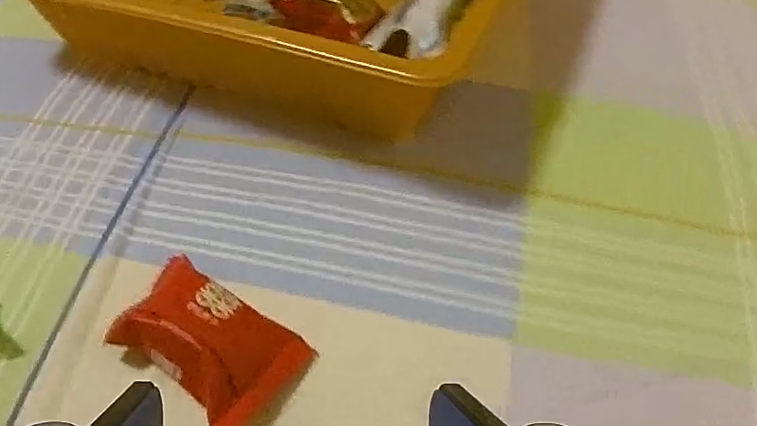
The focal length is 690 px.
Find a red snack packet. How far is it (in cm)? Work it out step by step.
Position in the image: (232, 357)
Opposite edges: (149, 295), (274, 396)
Size in the image = √((274 − 149)² + (396 − 295)²) = 161 px
Actual size ≈ 5.7 cm
Distance from the camera = focal length × actual size ÷ size in the image = 690 × 5.7 ÷ 161 = 24.4 cm
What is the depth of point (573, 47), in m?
0.35
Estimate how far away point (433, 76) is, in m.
0.24
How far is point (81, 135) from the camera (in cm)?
33.9
